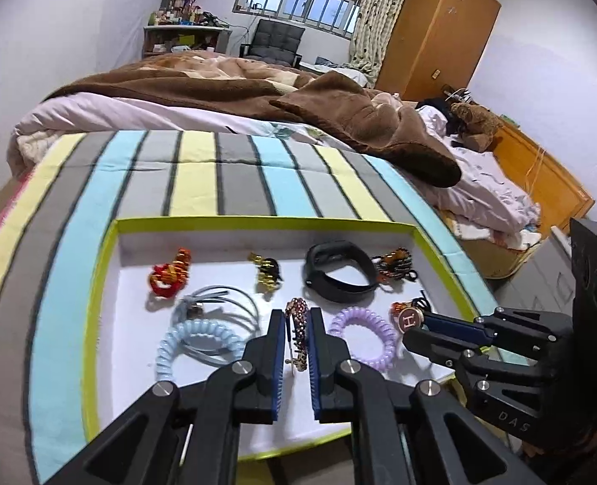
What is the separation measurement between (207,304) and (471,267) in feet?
1.054

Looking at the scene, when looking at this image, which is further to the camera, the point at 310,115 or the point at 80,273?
the point at 310,115

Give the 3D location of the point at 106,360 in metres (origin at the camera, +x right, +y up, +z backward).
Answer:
(-0.109, -0.066, -0.106)

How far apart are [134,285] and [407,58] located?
2329 mm

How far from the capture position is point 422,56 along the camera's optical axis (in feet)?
4.708

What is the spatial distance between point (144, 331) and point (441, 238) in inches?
13.81

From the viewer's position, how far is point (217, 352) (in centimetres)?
13.9

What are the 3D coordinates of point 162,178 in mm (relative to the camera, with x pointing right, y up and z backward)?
(-142, 68, -240)

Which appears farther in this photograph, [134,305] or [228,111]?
[228,111]

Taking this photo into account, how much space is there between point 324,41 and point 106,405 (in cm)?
282.1

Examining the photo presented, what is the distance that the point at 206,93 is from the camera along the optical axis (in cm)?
57.2

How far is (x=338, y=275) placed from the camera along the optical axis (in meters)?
0.215

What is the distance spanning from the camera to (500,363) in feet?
0.330

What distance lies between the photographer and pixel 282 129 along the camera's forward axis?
512mm

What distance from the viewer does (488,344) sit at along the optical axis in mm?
128

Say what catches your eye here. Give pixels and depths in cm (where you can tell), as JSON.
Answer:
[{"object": "light blue coil tie", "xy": [197, 345]}, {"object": "pink beaded hair clip", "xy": [300, 339], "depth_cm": 11.7}, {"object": "striped cover", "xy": [197, 179], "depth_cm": 25.4}, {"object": "brown blanket", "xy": [340, 102], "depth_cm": 65.7}, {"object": "purple coil tie", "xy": [363, 337]}, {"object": "wooden wardrobe", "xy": [441, 31]}]

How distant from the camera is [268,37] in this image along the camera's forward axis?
6.021 ft

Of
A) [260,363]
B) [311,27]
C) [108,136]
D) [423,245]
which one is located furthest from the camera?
[311,27]
